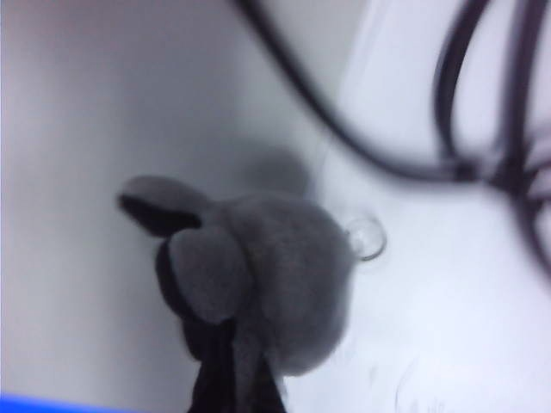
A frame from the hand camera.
Can you tell if the surface at 282,183 is closer to the camera than the surface at 29,381? Answer yes or no.
=> Yes
Please estimate how far the surface at 389,294 lies from the surface at 10,80.
=> Best guess: 193 millimeters.
camera-to-surface at 58,247 minus camera-to-surface at 510,44?
=> Estimated 29 millimeters.
need distance the surface at 282,183 to the surface at 58,247
=> Close to 110 millimeters.
Let me know the depth of the surface at 10,80.
=> Roughly 165 millimeters.
How far does the surface at 438,143 lie from the point of view of this shot?
=> It's 168 millimeters away.
If I'm looking through this camera, how far away is the surface at 389,294?
=> About 189 millimeters from the camera.
